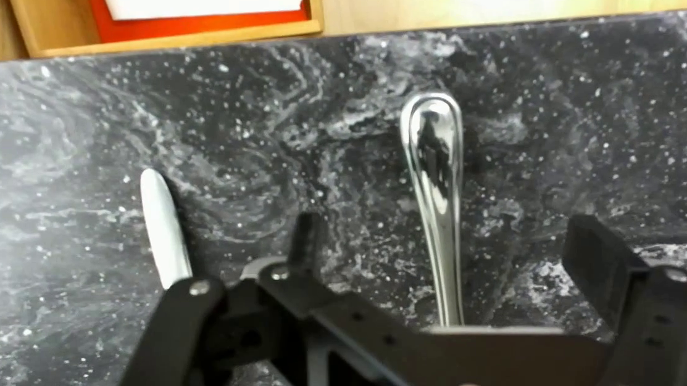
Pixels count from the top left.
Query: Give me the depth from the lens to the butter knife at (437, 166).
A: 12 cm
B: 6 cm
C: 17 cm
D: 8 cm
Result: C
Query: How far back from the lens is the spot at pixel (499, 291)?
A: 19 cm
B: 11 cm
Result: A
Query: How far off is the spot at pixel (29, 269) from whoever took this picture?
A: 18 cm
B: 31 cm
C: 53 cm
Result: A
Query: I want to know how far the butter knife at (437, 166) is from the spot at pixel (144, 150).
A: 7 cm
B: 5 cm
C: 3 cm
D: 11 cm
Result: D
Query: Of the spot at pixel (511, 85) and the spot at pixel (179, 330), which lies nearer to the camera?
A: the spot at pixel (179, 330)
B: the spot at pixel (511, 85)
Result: A
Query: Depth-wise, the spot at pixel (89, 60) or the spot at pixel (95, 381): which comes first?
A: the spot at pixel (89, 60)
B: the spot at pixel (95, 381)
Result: A
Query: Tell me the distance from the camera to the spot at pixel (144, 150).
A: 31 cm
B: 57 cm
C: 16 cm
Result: C
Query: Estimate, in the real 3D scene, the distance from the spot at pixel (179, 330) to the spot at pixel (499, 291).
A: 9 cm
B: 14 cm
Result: B
